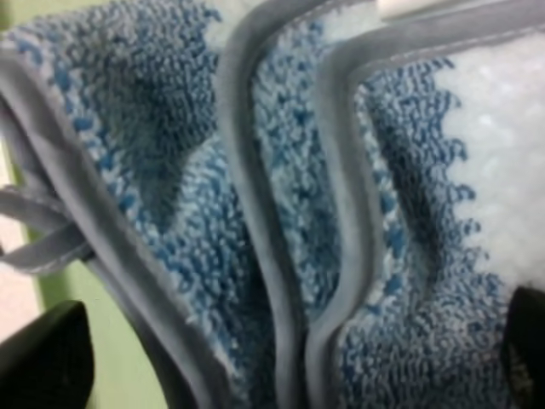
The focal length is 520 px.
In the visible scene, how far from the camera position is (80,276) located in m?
0.229

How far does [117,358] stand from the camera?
0.232 metres

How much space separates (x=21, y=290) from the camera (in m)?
0.243

